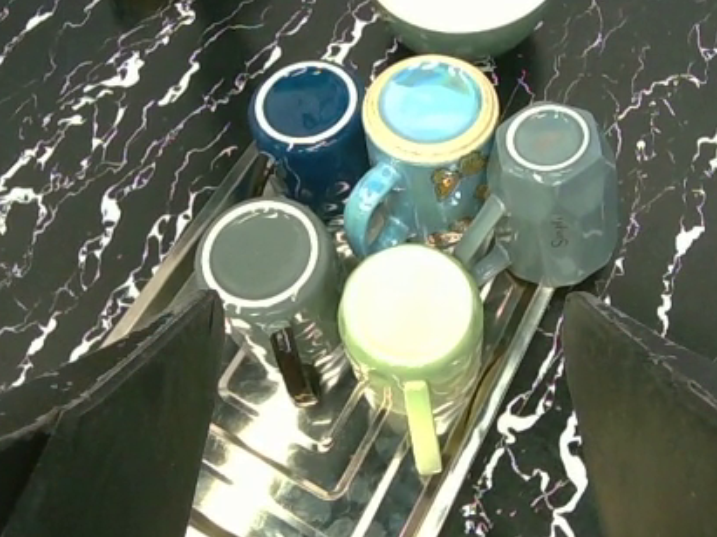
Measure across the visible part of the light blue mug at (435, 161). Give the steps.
Physical size: about 7.1 cm
Edge pixels: (368, 150), (483, 170)
Size in the image = sqrt((483 - 368)^2 + (170 - 150)^2) = 117 px
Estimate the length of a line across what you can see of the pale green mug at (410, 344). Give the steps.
Physical size: about 11.0 cm
Edge pixels: (410, 244), (410, 440)
Size in the image = 440 - 244 = 196 px
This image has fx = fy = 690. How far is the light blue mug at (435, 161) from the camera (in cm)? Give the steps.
Depth = focal length * physical size / size in the image = 690 * 7.1 / 117 = 41.9 cm
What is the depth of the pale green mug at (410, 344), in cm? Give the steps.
Depth = focal length * physical size / size in the image = 690 * 11.0 / 196 = 38.7 cm
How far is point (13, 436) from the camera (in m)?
0.073
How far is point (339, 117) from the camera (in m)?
0.453
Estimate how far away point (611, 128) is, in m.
0.537
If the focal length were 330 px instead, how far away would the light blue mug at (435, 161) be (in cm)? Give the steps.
Depth = focal length * physical size / size in the image = 330 * 7.1 / 117 = 20.0 cm
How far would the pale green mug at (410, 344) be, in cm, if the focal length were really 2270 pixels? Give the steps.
Depth = focal length * physical size / size in the image = 2270 * 11.0 / 196 = 127.4 cm
